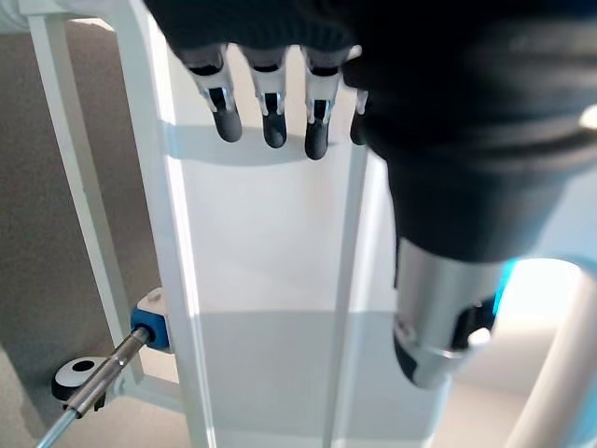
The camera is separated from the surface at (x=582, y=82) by 43 millimetres.
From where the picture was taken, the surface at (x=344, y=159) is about 185 millimetres away.
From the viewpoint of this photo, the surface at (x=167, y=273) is 243 millimetres away.
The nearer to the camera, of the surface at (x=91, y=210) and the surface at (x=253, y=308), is the surface at (x=253, y=308).
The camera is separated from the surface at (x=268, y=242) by 219 millimetres.
